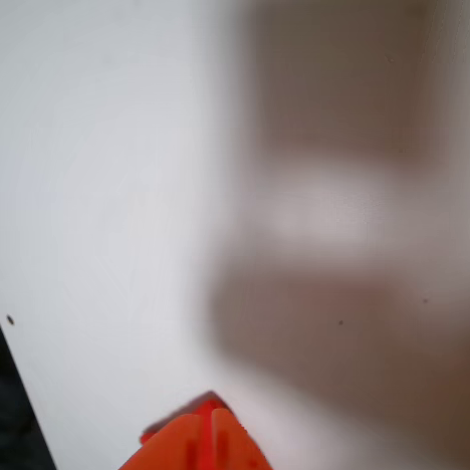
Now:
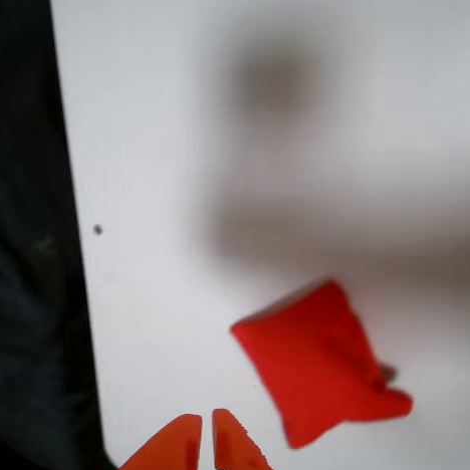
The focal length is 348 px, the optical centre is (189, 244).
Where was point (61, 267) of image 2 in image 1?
hidden
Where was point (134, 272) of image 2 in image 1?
[53, 366]
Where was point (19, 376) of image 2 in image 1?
[8, 448]
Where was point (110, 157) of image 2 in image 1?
out of view
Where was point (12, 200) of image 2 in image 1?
out of view
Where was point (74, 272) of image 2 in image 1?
hidden
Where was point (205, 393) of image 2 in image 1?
out of view
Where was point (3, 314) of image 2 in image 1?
out of view
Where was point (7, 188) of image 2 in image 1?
out of view
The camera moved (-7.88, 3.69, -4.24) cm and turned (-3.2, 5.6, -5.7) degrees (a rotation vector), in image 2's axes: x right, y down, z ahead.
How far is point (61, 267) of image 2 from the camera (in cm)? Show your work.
In image 1: hidden, so can't triangulate
Depth ~ 39.3 cm
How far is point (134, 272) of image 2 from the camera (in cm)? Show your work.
In image 1: (53, 366)
Lens distortion: small
Without the rotation = (53, 366) rotated by (3.2, -5.6, 5.7) degrees = (4, 334)
Shift in x = 4 - 134 = -130 px
Pixels from centre = 4 - 189 = -185 px
Depth = (focal length * move right - pixels from centre * move ahead) / shift = (348 * (-7.88) - (-185) * (-4.24)) / (-130) = (-2742.24 - 784.4) / (-130) = -3526.64 / (-130) = 27.1 cm
